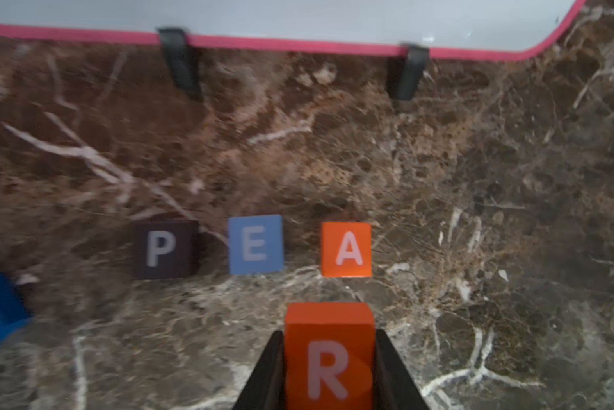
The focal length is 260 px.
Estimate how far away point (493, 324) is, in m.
0.175
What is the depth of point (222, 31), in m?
0.148
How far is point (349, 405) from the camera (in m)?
0.084
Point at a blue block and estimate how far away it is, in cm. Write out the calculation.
Pixel: (255, 233)
Opposite edges: (229, 246), (282, 243)
Size in the image = √((282 − 229)² + (246 − 243)²) = 53 px
Real size ≈ 2.9 cm
Depth = focal length × real size / size in the image = 260 × 2.9 / 53 = 14.2 cm
